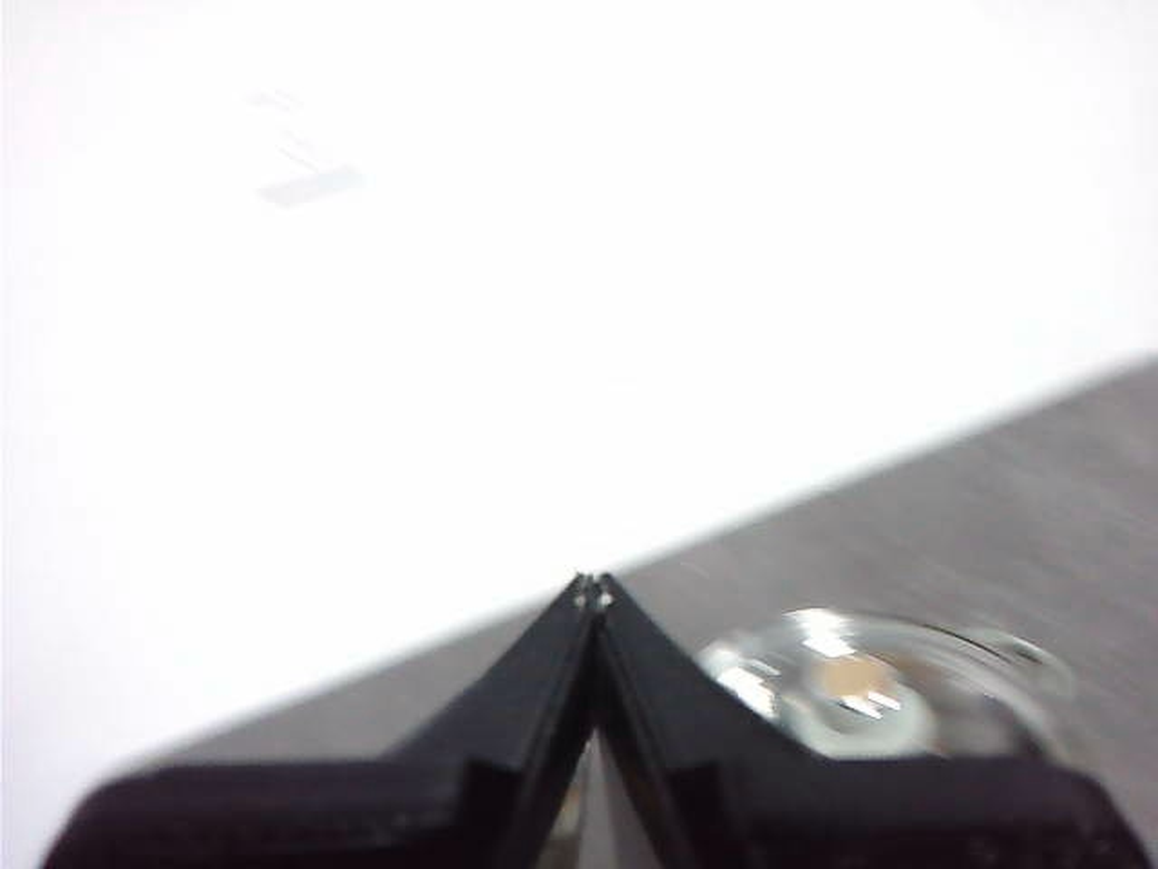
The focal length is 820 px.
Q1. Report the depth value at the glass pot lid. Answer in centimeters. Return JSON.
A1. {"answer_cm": 44.6}

